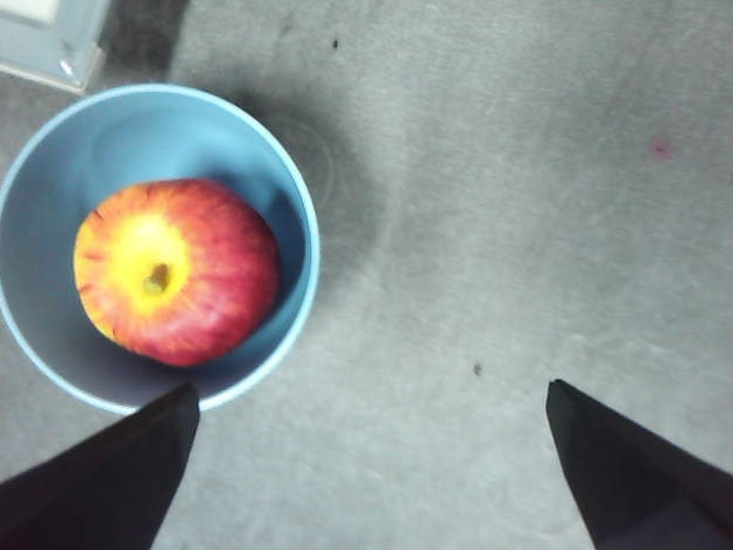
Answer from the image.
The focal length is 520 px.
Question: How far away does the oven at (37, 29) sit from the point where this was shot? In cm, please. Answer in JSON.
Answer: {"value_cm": 22.9}

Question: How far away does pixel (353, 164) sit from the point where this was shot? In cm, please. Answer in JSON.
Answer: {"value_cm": 24.8}

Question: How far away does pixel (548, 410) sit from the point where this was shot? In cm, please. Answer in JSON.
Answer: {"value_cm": 12.3}

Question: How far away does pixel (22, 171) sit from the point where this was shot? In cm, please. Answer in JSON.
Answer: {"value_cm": 19.4}

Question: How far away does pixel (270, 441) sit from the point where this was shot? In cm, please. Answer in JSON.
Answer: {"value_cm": 24.9}

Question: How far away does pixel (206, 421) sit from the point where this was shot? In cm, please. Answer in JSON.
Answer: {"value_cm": 25.0}

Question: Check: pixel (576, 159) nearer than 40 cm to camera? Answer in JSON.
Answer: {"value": true}

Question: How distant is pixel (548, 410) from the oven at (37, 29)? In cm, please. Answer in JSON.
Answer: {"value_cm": 25.4}

